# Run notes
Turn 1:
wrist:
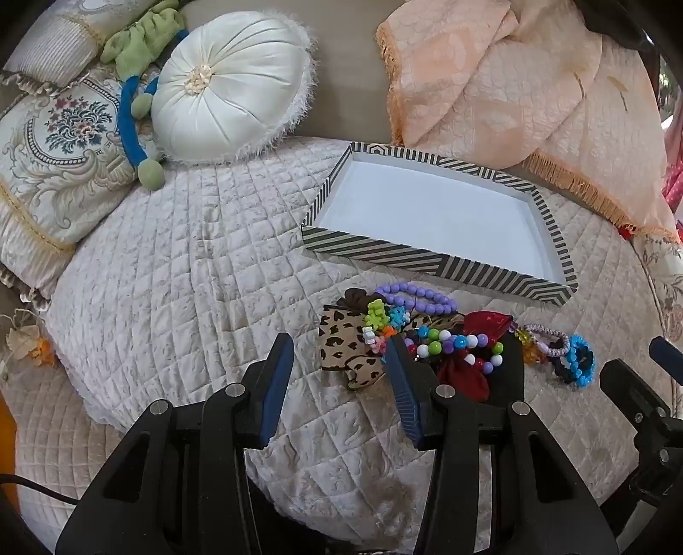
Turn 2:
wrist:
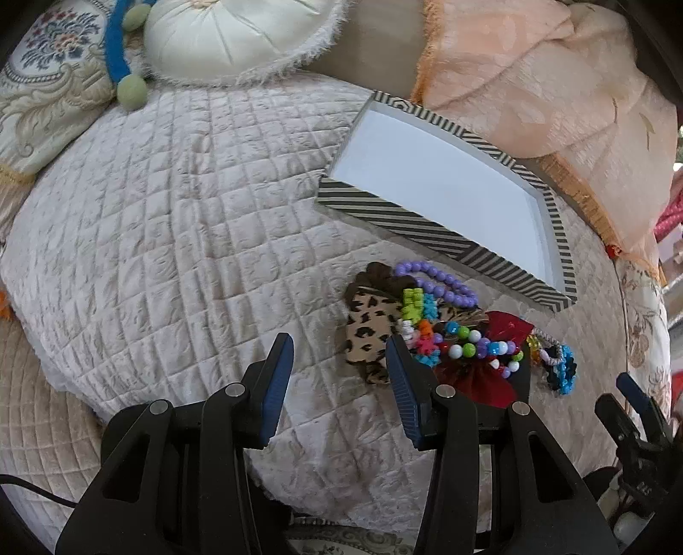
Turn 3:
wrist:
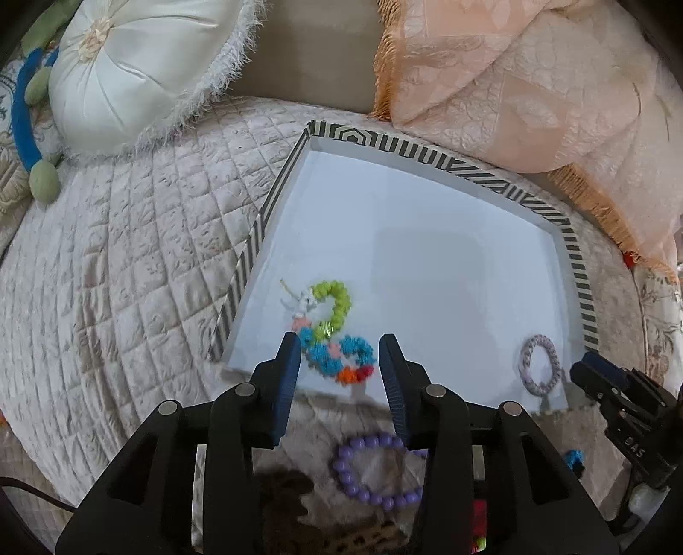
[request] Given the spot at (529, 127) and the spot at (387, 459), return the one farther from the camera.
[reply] spot at (529, 127)
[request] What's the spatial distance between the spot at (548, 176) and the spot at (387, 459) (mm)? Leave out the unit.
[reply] 422
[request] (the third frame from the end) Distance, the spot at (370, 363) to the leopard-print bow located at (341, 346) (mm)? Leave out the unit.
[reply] 25
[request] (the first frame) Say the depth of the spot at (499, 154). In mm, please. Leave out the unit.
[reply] 398
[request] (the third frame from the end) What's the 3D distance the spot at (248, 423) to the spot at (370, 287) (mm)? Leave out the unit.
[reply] 207
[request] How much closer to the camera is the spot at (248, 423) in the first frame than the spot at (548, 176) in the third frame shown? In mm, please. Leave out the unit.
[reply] 217
